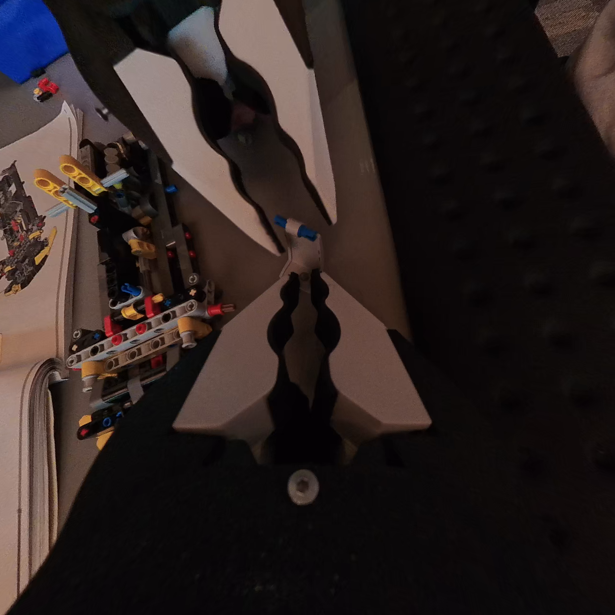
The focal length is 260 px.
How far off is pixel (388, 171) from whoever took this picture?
Roughly 14.9 cm.
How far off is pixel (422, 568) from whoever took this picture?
Roughly 4.0 cm.
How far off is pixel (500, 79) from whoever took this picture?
Roughly 13.8 cm.
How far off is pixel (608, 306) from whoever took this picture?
Roughly 10.1 cm.
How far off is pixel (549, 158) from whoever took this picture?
Roughly 12.2 cm.
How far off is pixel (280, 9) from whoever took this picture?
Roughly 10.4 cm.
